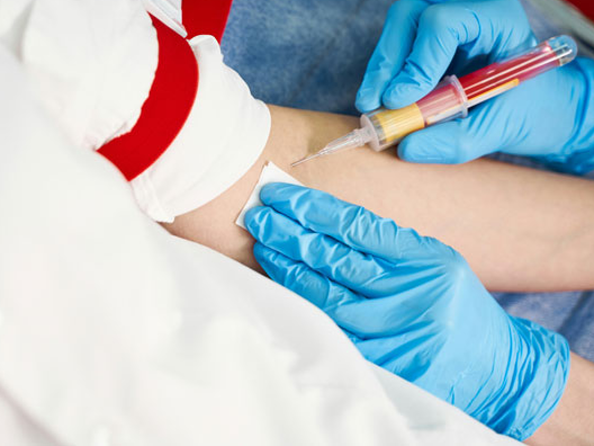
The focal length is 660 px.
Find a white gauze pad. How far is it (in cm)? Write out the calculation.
Location: (264, 179)
Opposite edges: (235, 223), (281, 169)
Size in the image = √((281 − 235)² + (223 − 169)²) = 71 px
True size ≈ 3.5 cm
Distance from the camera = focal length × true size / size in the image = 660 × 3.5 / 71 = 32.5 cm
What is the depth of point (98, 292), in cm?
21.4
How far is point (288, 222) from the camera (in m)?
0.324
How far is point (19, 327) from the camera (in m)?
0.202
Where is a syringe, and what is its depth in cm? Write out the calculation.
Location: (453, 98)
Opposite edges: (294, 166), (575, 44)
Size in the image = √((575 − 294)² + (166 − 44)²) = 306 px
True size ≈ 16.1 cm
Distance from the camera = focal length × true size / size in the image = 660 × 16.1 / 306 = 34.7 cm
